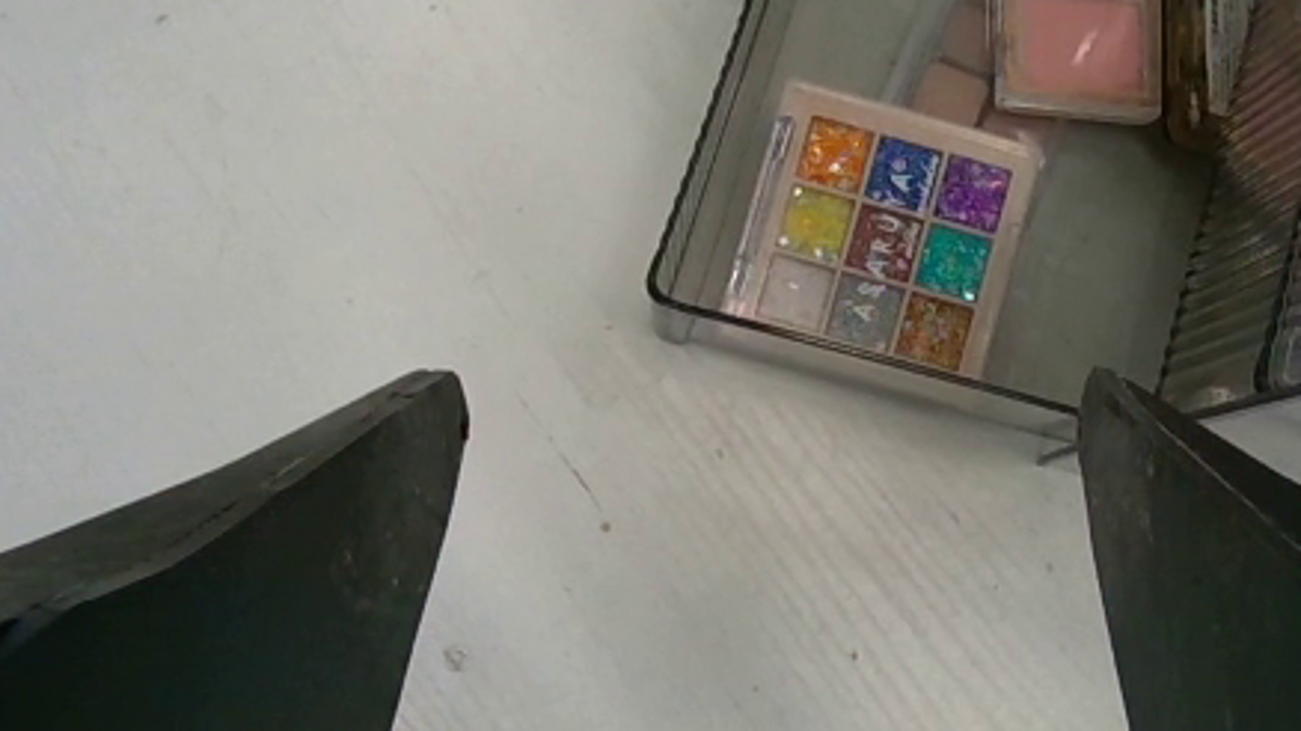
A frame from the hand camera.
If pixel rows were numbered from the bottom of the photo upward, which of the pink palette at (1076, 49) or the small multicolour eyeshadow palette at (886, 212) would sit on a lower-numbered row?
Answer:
The small multicolour eyeshadow palette
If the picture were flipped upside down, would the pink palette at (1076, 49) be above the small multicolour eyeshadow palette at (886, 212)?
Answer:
No
